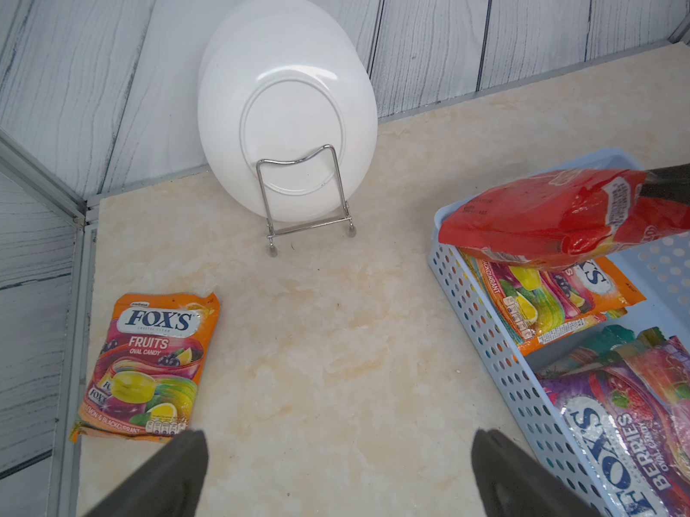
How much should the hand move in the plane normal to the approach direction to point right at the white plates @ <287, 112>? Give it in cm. 4.3 centimeters to the left / 9.2 centimeters up
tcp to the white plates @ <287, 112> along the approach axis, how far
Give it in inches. 10.5 inches
